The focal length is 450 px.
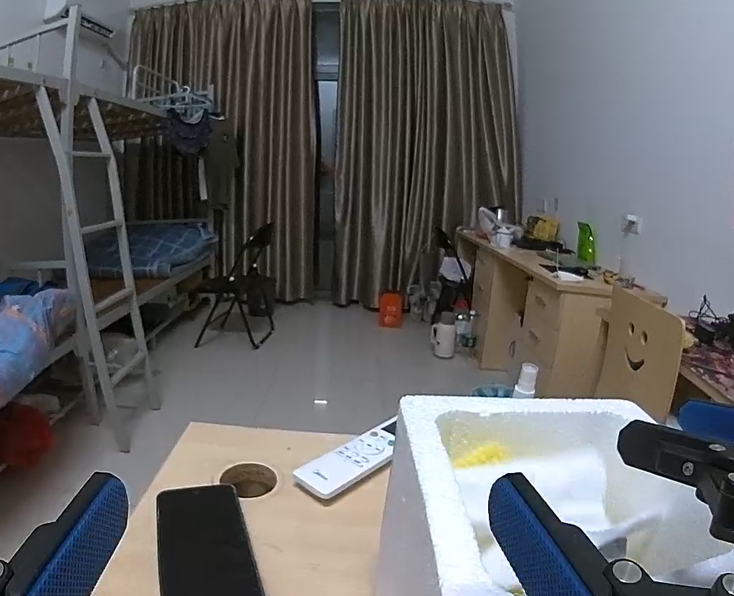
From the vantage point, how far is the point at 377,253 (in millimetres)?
3542

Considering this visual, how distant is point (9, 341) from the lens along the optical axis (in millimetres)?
969

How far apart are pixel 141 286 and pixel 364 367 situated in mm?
1401

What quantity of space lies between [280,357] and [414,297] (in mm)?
1293

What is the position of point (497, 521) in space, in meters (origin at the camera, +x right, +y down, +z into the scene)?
(0.035, 0.055, 0.099)

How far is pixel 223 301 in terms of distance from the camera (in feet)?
10.992

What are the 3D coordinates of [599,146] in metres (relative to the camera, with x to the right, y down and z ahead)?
(1.337, -0.880, 2.185)

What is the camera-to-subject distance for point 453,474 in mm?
191

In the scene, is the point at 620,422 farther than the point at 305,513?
No

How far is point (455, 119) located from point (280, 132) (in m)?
1.409

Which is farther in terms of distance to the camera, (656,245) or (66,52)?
(656,245)

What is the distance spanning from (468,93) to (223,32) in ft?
6.803

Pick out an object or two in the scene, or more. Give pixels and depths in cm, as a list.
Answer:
- black phone [210, 560]: 28.2 cm
- white remote [347, 458]: 43.0 cm

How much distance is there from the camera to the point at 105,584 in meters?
0.245

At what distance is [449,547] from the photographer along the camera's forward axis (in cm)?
14.4

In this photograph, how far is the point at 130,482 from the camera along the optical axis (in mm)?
1330

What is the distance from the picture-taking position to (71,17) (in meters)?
1.239

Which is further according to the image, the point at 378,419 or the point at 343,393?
the point at 343,393
